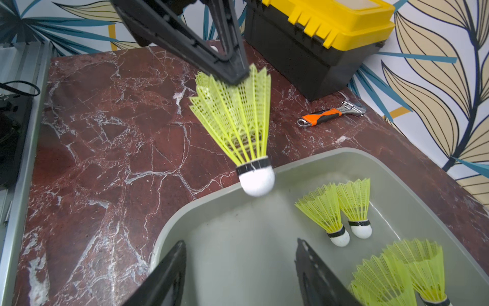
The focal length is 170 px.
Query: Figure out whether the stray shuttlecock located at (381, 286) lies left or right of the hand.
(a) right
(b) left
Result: (a)
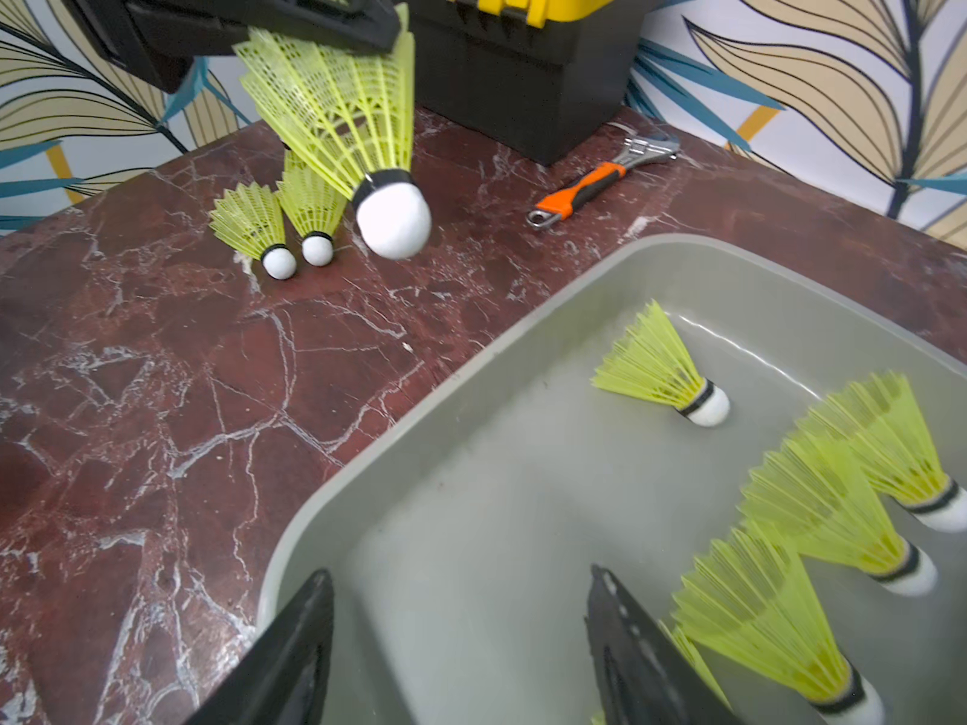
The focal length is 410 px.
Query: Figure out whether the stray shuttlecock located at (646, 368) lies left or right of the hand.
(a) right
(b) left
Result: (a)
